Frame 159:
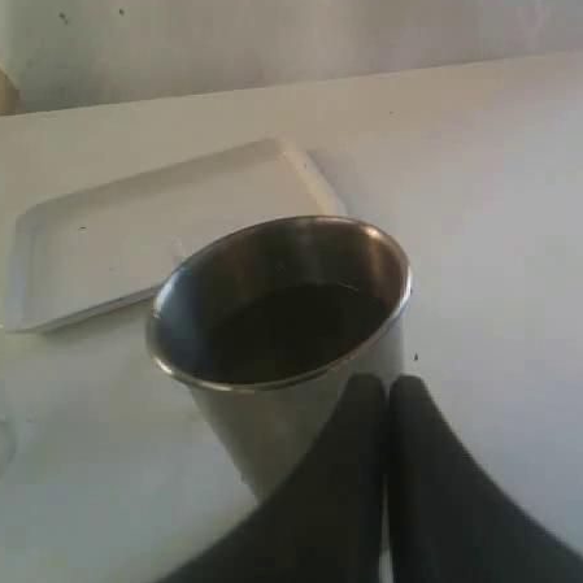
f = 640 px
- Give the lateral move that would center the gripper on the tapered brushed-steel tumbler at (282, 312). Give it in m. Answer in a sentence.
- The lateral shift required before the jaws line up with the tapered brushed-steel tumbler at (282, 312) is 0.039 meters left.
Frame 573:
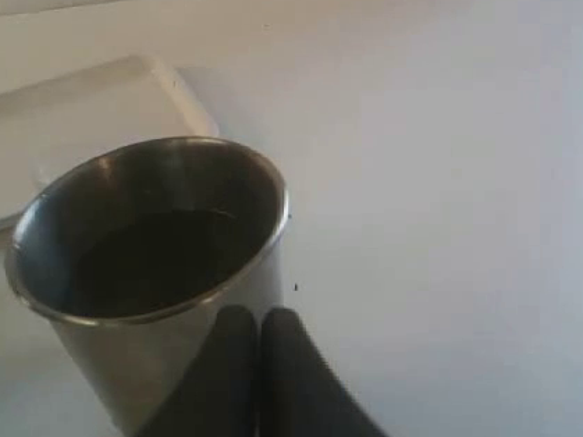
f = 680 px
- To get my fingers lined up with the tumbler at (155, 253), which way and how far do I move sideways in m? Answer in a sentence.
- To line the gripper up with the tumbler at (155, 253), it needs to move 0.036 meters left.
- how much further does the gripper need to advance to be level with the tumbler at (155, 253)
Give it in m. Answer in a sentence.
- Along the gripper's pointing direction, the tumbler at (155, 253) lies ahead of the fingertips by 0.137 meters.
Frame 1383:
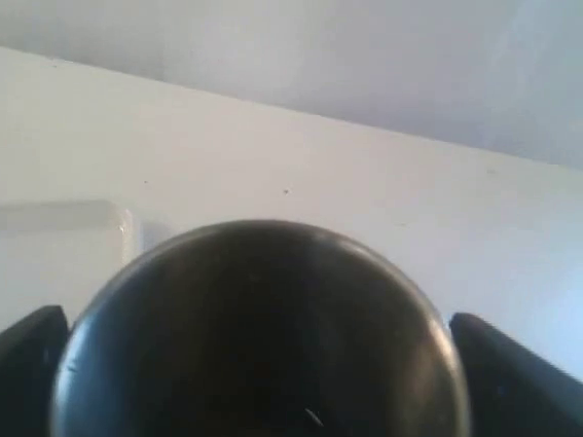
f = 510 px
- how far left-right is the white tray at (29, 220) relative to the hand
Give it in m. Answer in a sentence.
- Measured left/right from the fingertips, the white tray at (29, 220) sits 0.137 meters left.
